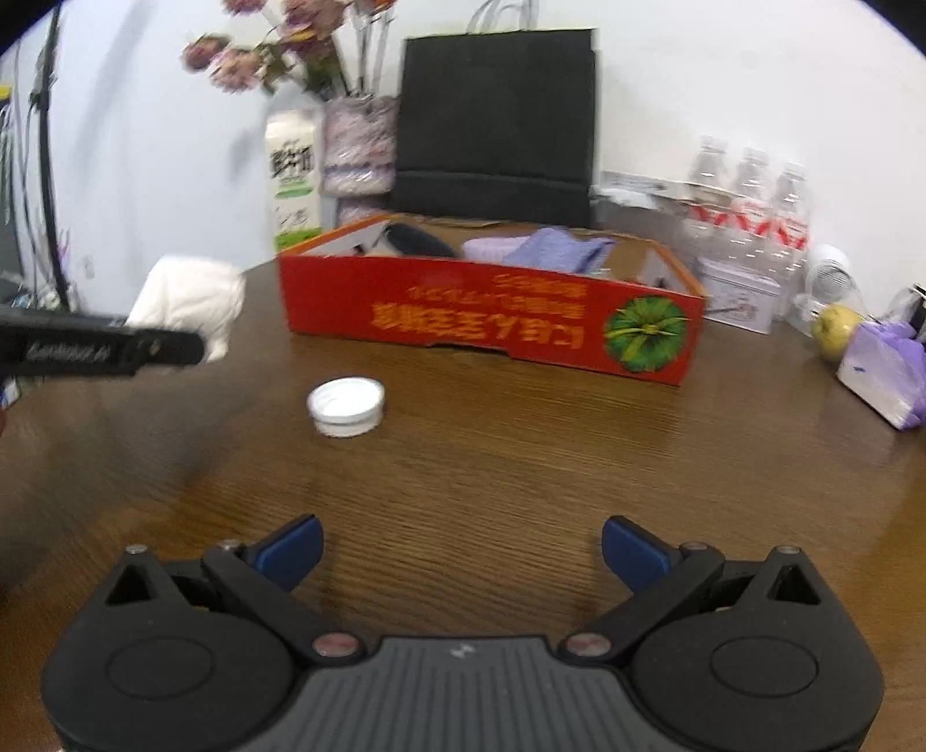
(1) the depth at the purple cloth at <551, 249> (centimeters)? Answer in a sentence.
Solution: Along the camera's viewing axis, the purple cloth at <551, 249> is 33.9 cm out.
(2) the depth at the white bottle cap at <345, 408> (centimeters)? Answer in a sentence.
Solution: The range from the camera to the white bottle cap at <345, 408> is 22.2 cm.
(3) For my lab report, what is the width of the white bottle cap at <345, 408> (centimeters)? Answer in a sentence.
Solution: The real-world width of the white bottle cap at <345, 408> is close to 4.0 cm.
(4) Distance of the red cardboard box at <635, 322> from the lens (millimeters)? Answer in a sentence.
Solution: Seen from the camera, the red cardboard box at <635, 322> lies at a depth of 267 mm.
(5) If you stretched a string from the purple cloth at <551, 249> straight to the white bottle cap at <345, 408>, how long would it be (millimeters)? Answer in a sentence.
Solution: The distance from the purple cloth at <551, 249> to the white bottle cap at <345, 408> is 225 mm.
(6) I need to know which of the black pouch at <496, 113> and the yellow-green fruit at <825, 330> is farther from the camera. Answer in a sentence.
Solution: Out of the black pouch at <496, 113> and the yellow-green fruit at <825, 330>, the one further from the camera is the black pouch.
